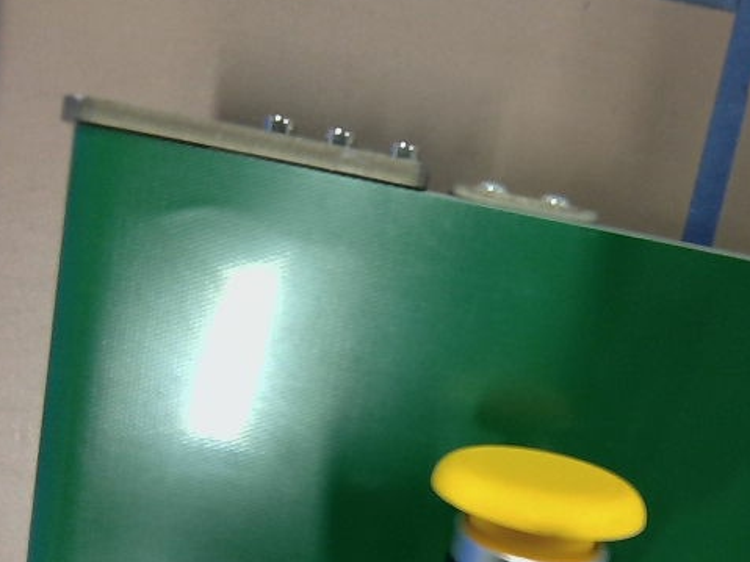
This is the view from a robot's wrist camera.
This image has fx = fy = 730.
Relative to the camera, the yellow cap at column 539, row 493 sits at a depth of 5 inches.
